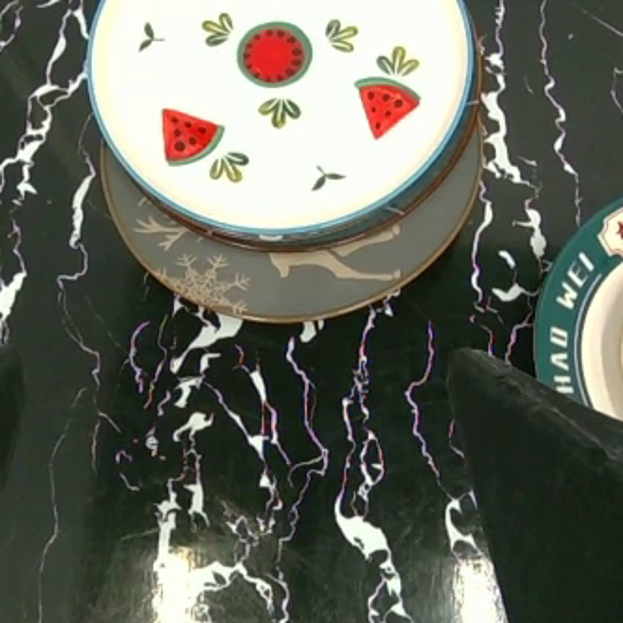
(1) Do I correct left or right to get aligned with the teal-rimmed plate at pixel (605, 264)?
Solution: That's right.
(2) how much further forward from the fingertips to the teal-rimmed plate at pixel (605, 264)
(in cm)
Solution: 17.0 cm or so.
